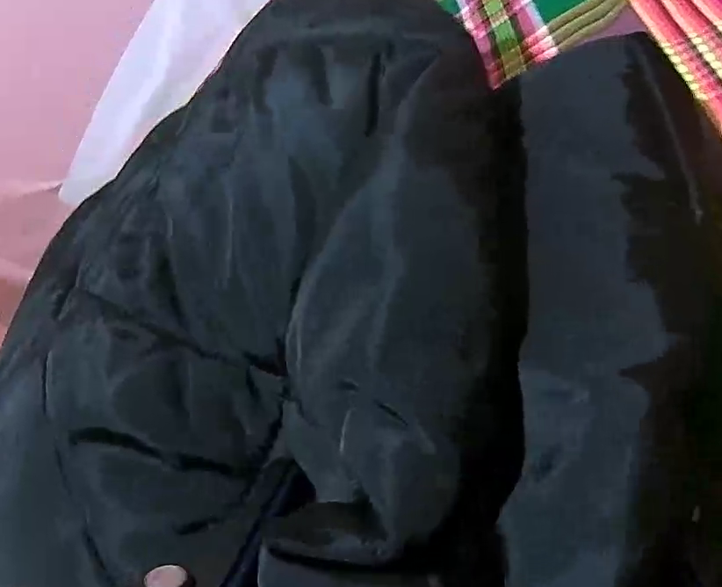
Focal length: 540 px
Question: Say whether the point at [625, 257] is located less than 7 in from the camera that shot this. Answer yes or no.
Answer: yes

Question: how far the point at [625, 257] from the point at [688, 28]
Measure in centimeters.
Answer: Estimated: 10.6 cm.

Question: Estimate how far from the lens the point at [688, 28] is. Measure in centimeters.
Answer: Approximately 13.5 cm.

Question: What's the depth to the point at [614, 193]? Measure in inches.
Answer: The camera is 3.9 in from the point at [614, 193].

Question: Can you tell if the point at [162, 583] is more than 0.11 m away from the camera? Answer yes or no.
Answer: no

